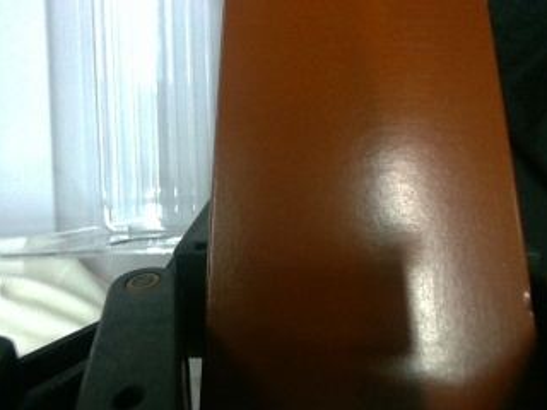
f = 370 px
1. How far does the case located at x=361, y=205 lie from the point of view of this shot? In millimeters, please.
around 68mm
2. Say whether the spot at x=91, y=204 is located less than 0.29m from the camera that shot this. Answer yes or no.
yes
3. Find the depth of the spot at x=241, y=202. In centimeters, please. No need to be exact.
around 7cm
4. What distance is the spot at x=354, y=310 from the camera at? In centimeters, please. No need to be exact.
around 7cm
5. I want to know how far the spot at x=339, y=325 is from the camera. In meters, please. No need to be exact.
around 0.07m
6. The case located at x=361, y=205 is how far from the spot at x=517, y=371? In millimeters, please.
around 41mm
